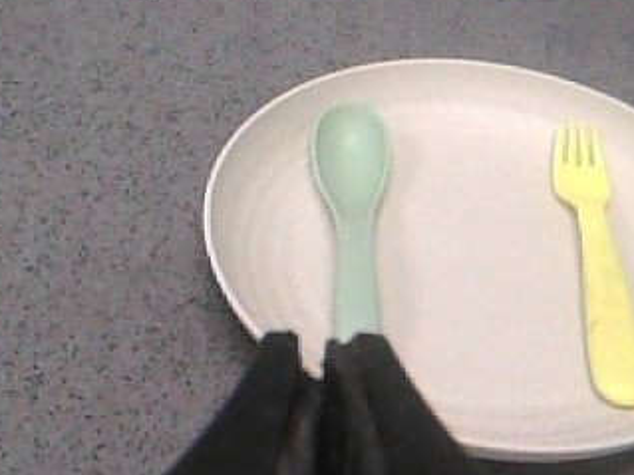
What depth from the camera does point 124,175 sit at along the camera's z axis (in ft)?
1.448

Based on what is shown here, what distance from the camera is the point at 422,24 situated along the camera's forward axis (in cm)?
55.4

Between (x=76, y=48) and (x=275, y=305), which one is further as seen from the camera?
(x=76, y=48)

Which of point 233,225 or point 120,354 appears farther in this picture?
point 233,225

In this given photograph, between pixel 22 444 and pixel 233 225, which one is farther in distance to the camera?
pixel 233 225

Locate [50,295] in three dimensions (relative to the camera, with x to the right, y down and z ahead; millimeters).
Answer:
(-104, 22, 387)

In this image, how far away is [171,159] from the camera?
0.453m

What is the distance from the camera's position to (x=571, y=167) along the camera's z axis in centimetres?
44.6

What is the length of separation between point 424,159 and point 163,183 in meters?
0.121

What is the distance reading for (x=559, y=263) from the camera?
1.354ft

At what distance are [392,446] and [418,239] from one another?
327mm

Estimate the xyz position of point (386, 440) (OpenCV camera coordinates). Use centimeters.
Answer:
(0.7, 1.9, 9.5)

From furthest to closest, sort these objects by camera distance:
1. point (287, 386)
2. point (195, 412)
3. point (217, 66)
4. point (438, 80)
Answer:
point (217, 66)
point (438, 80)
point (195, 412)
point (287, 386)

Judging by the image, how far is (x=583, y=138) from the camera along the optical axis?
45.5 cm

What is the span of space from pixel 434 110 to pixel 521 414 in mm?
172

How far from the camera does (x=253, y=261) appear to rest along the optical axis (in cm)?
39.0

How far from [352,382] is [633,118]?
0.374 m

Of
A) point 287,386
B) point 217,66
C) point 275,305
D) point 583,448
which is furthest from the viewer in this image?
point 217,66

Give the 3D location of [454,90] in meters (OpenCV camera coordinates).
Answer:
(0.067, -0.072, 0.473)

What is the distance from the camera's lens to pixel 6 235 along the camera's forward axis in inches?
16.11

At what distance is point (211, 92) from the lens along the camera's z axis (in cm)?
49.4

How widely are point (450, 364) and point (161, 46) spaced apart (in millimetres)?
252

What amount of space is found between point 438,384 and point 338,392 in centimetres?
25.9
